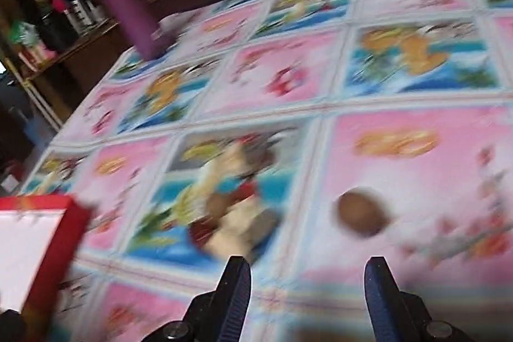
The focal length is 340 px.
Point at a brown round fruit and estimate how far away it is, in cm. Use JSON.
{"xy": [361, 213], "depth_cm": 18.3}
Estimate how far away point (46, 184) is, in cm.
34.8
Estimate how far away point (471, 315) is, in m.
0.129
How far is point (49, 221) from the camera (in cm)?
28.2
